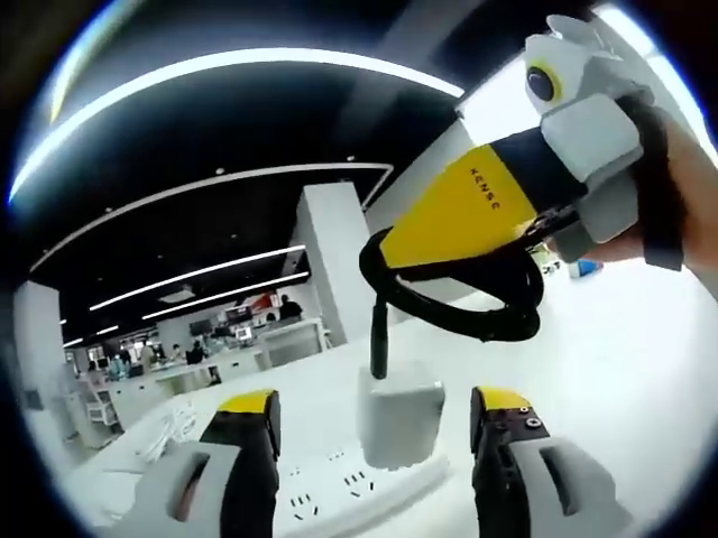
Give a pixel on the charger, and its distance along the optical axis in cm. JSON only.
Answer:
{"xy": [399, 413], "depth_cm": 9.2}

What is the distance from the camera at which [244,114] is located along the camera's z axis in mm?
1539

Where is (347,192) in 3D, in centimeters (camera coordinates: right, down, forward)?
(-32.5, -128.3, 317.5)

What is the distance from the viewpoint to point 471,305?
3.060ft

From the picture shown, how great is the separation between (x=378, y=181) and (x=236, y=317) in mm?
3863

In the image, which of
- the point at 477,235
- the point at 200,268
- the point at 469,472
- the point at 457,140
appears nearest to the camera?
the point at 477,235

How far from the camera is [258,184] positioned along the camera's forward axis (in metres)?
2.717

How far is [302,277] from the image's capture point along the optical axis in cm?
508.5

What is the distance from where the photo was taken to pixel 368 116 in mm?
2092

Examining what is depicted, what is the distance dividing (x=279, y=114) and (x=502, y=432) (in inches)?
99.03

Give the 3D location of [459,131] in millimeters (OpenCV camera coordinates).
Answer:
(995, -1695, 2133)

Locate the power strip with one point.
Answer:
(337, 499)

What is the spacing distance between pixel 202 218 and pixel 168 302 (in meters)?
2.765

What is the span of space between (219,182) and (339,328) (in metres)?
2.343

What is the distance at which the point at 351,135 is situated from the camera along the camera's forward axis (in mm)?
2335

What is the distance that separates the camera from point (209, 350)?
199.6 cm

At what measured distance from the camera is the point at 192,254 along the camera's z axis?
3.571m

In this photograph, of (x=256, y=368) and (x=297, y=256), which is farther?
(x=297, y=256)

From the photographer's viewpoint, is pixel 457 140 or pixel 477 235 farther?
pixel 457 140
